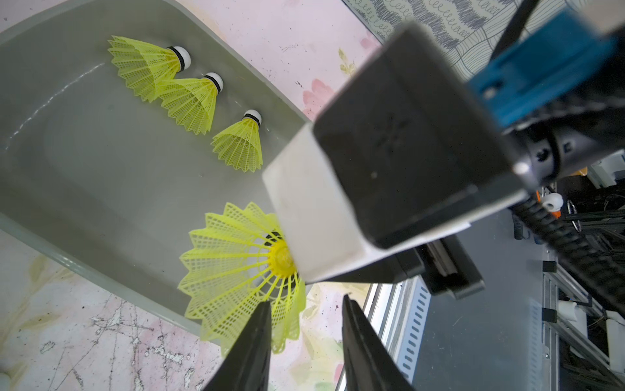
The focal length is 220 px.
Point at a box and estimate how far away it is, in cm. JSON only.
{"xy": [101, 169], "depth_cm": 24.1}
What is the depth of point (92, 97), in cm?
24.9
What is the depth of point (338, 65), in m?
0.432
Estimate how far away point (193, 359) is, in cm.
24.5
